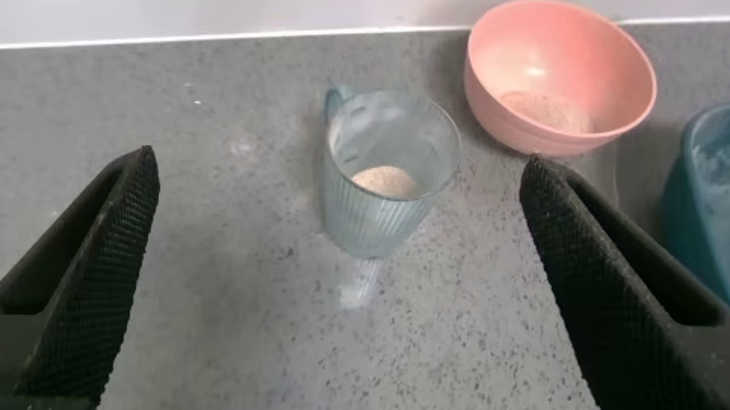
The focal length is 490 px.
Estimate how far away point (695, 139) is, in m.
0.35
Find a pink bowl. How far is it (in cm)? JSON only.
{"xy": [559, 73], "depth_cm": 43.8}
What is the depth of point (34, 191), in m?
0.40
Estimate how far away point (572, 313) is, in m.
0.10
